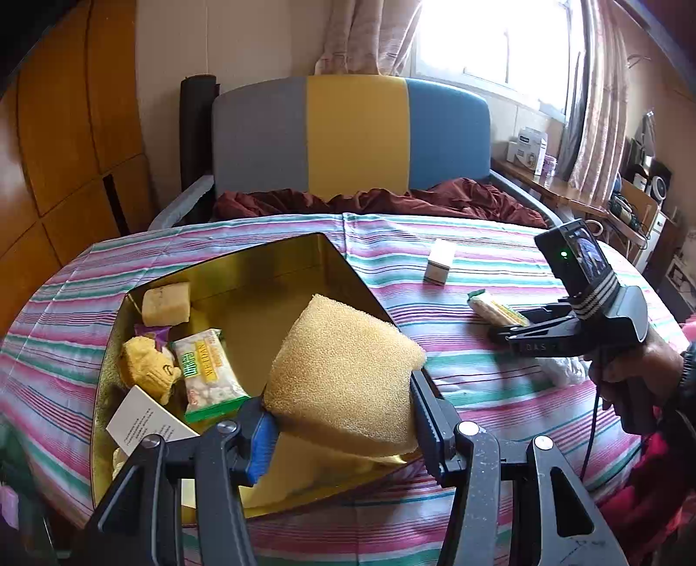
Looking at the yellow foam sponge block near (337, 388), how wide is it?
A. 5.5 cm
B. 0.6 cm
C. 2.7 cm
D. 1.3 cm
A. 5.5 cm
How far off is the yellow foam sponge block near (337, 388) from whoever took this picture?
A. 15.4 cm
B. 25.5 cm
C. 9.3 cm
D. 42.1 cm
C. 9.3 cm
